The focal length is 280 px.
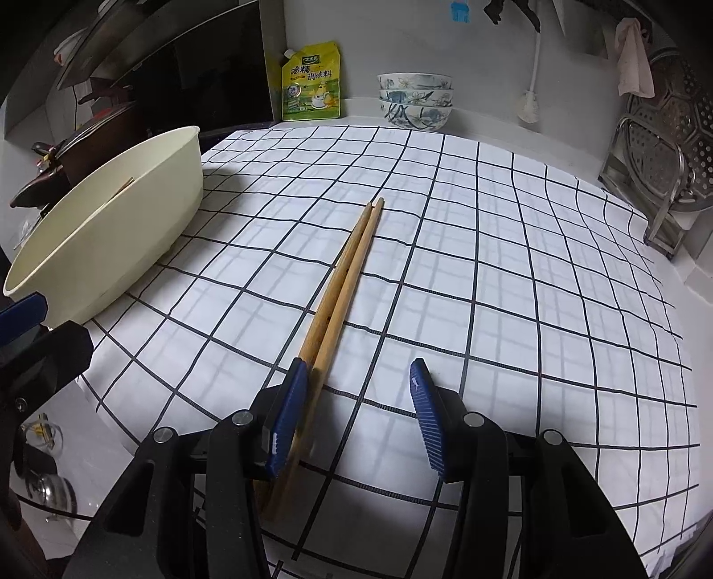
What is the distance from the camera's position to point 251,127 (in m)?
0.453

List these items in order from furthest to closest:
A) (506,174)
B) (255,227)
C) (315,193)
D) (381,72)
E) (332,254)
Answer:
(381,72), (506,174), (315,193), (255,227), (332,254)

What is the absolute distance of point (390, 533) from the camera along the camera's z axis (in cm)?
8.4

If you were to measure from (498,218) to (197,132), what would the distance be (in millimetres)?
299

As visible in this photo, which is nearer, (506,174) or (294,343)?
(294,343)

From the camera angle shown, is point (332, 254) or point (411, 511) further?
point (332, 254)

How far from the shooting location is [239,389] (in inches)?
4.99

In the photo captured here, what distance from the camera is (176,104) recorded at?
431 millimetres

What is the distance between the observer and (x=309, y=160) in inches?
11.86

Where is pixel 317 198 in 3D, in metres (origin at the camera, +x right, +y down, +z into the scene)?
(-0.037, -0.096, 0.236)

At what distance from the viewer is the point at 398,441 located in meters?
0.111

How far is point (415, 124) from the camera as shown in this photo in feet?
1.095

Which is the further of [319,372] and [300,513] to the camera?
[319,372]

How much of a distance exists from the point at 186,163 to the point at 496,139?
0.492 metres

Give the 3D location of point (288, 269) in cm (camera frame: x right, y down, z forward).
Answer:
(-4.7, -2.3, 18.0)

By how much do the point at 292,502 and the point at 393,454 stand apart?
0.164 feet

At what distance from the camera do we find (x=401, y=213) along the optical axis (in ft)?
0.715

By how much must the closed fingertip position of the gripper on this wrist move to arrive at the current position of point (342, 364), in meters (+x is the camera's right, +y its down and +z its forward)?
(-0.009, -0.006, 0.008)

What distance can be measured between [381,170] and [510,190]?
0.148 metres

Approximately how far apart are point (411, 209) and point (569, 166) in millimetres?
423

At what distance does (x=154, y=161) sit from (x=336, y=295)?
0.357 metres

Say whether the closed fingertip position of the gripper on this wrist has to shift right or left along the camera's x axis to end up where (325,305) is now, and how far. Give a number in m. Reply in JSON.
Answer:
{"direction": "left", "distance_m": 0.020}

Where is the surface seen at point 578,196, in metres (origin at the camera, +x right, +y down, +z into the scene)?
(0.281, -0.137, 0.244)

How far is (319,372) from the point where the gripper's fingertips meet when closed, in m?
0.020

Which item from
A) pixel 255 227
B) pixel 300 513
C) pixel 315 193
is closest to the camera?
pixel 300 513

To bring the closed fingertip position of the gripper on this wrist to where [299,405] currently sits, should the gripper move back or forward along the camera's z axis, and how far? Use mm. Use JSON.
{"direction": "back", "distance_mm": 29}

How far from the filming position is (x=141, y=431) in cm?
10.2
